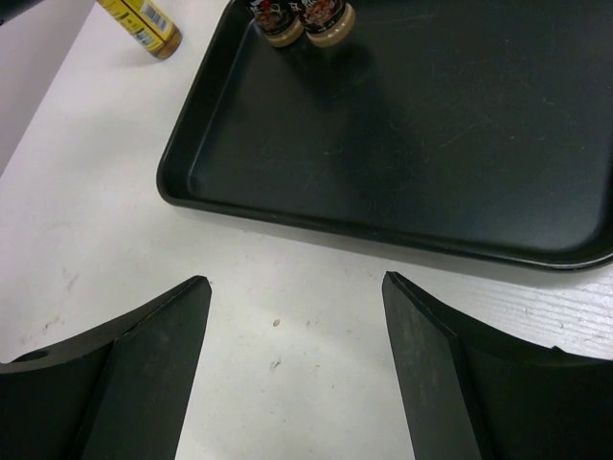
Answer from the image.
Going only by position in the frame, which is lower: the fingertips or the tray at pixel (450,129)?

In the frame, the fingertips appear lower than the tray at pixel (450,129).

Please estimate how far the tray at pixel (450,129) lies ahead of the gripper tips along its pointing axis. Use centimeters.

Around 13.0 cm to go.

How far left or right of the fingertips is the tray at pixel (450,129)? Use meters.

From here, 0.100 m right.

